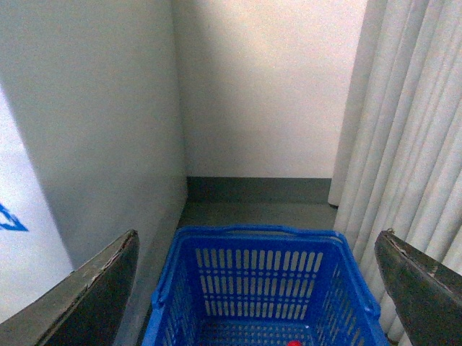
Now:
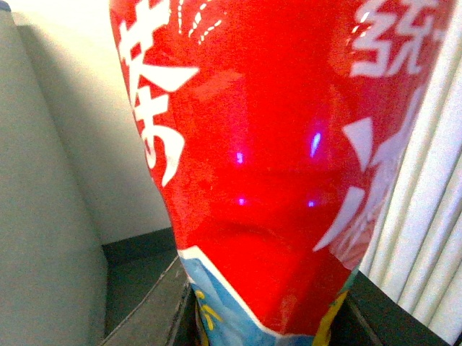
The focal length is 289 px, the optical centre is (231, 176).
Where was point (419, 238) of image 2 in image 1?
out of view
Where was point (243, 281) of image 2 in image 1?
out of view
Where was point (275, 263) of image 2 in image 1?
out of view
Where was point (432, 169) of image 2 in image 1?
out of view
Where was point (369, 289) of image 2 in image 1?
on the gripper
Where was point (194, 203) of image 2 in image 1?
out of view
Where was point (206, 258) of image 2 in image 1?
moved
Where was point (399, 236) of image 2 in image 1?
out of view
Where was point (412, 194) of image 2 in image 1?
out of view
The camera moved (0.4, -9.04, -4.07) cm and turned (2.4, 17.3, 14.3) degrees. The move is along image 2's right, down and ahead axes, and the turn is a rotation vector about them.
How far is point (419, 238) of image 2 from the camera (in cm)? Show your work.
In image 1: out of view, so can't triangulate
Estimated depth ≈ 39.7 cm
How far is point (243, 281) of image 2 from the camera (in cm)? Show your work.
In image 1: out of view, so can't triangulate
Estimated depth ≈ 6.2 cm
